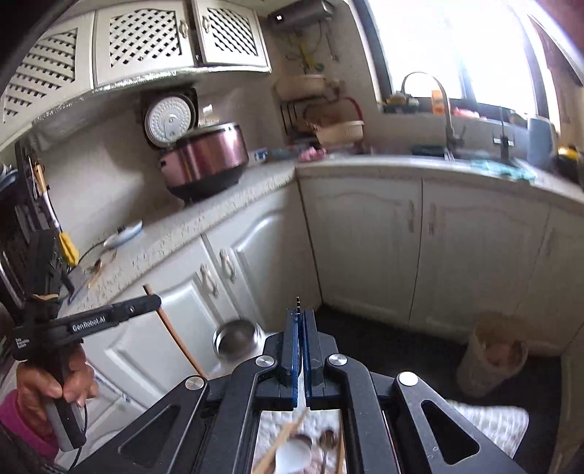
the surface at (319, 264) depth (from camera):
102.9 centimetres.
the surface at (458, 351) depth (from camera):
74.1 centimetres.
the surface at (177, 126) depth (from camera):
69.9 centimetres.
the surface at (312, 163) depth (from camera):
75.4 centimetres.
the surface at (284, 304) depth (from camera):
90.4 centimetres.
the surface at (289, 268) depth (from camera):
88.7 centimetres.
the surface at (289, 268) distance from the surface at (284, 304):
15.0 centimetres.
